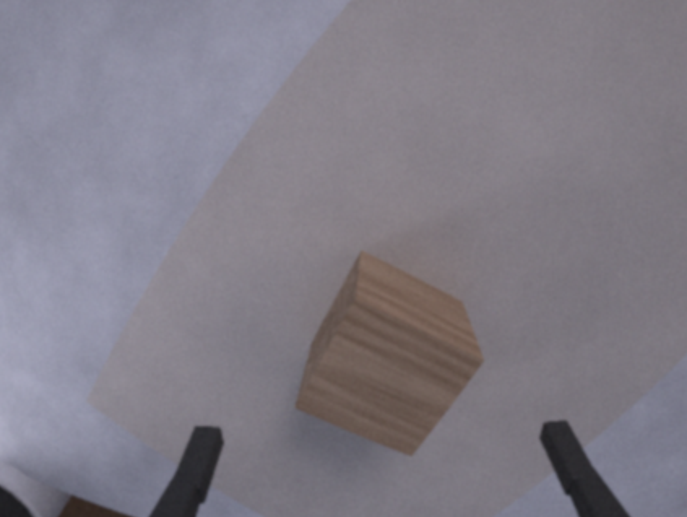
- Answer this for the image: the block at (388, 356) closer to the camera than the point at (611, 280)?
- yes
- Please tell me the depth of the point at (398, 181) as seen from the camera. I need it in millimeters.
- The estimated depth of the point at (398, 181) from the camera is 228 millimeters.
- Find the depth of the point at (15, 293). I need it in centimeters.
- The distance from the camera to the point at (15, 293) is 26.6 centimeters.
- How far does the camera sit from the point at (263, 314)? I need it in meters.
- Seen from the camera, the point at (263, 314) lies at a depth of 0.256 meters.
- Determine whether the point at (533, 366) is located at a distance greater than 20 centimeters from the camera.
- yes
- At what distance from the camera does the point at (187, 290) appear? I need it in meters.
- The camera is separated from the point at (187, 290) by 0.254 meters.
